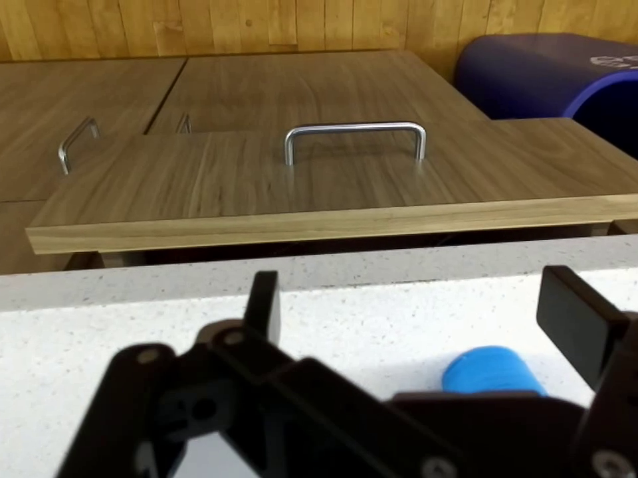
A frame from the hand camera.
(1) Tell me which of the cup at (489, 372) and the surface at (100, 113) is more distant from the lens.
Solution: The surface at (100, 113)
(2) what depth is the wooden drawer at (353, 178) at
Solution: Approximately 35.3 centimeters
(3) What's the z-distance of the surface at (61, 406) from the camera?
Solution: Approximately 31.7 centimeters
